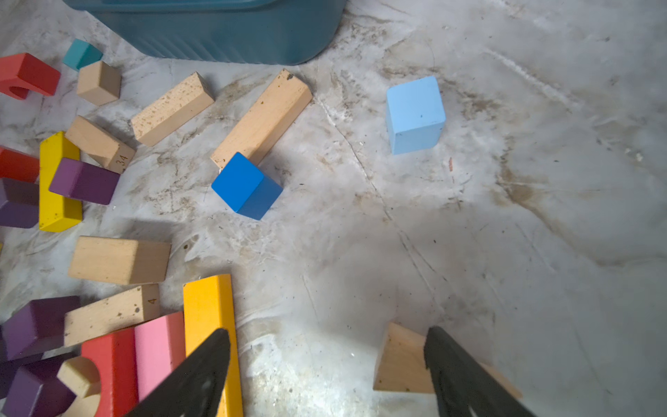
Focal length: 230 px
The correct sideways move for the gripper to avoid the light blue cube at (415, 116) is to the left.
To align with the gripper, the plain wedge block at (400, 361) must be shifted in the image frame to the left.
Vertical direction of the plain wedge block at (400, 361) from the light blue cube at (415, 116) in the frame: down
